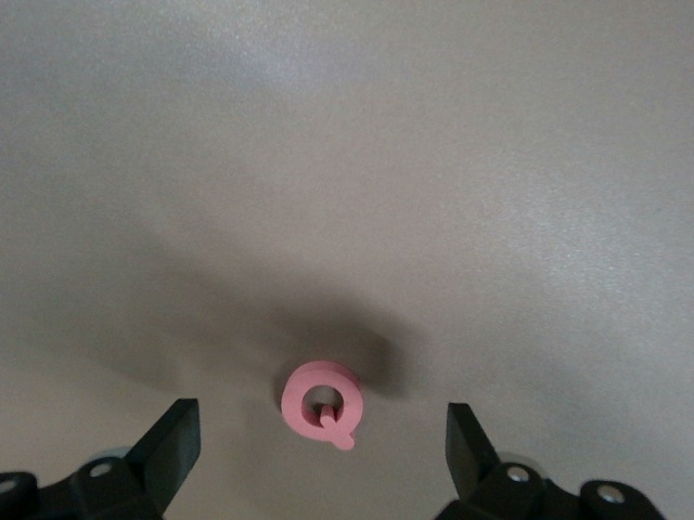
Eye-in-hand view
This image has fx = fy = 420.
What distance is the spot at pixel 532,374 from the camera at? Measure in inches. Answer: about 6.8 in
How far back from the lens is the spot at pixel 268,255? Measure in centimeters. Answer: about 16.2 cm
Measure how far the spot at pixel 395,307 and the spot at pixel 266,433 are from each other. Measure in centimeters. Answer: about 7.9 cm
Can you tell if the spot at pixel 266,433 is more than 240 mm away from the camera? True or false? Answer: false
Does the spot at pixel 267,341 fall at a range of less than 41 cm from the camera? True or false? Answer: true
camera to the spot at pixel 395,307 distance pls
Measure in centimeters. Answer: about 16.7 cm
